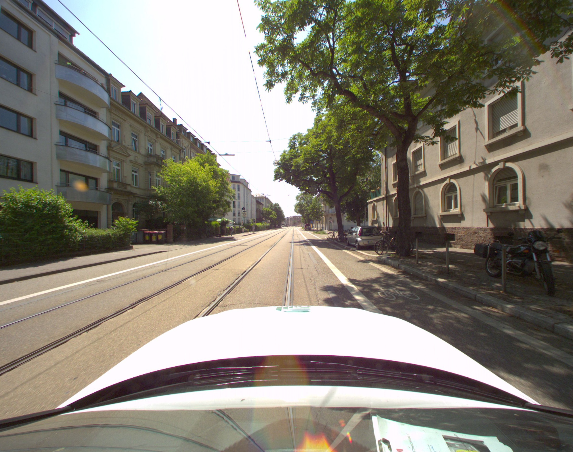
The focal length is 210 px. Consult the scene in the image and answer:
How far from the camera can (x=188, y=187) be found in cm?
2300

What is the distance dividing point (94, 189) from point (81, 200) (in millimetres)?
1143

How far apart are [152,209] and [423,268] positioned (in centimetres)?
2538

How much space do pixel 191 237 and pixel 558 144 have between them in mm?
26273

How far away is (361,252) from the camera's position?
11693mm

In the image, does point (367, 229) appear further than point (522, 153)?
Yes

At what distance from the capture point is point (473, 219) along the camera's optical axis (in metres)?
10.6

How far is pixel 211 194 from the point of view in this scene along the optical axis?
944 inches

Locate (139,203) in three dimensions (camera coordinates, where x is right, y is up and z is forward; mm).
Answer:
(-14696, 2041, 20902)

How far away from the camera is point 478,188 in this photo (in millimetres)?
10236

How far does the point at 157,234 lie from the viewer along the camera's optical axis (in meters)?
18.6

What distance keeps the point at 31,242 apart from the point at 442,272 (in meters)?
15.9

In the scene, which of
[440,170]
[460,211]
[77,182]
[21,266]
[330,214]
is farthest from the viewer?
[330,214]

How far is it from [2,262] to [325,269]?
1241 centimetres

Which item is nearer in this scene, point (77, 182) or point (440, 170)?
point (440, 170)

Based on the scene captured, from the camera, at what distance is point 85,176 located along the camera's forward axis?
1795 cm

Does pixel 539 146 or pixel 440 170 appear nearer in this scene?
pixel 539 146

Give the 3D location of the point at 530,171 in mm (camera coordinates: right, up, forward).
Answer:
(8925, 1959, 7986)

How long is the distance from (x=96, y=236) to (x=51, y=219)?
2752 mm

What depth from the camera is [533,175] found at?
7865 millimetres

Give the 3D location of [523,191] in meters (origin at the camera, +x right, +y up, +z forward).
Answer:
(8.94, 1.27, 8.23)

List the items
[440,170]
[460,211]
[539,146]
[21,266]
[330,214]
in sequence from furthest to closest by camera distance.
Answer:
[330,214] > [440,170] > [460,211] > [21,266] > [539,146]

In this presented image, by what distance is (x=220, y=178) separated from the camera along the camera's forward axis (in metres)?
26.4
